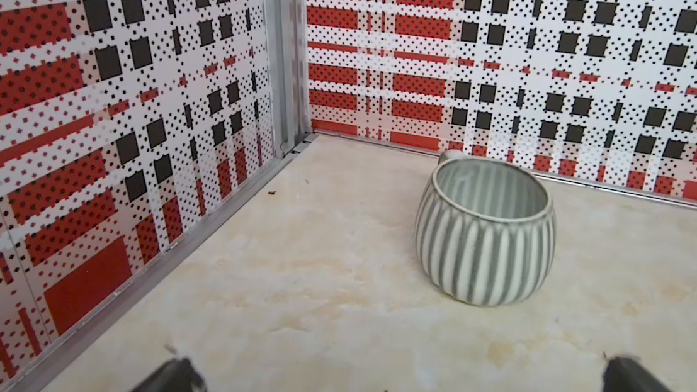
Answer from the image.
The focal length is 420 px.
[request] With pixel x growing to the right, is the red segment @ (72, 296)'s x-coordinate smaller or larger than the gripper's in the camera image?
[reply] smaller
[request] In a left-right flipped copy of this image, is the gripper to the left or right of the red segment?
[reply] left
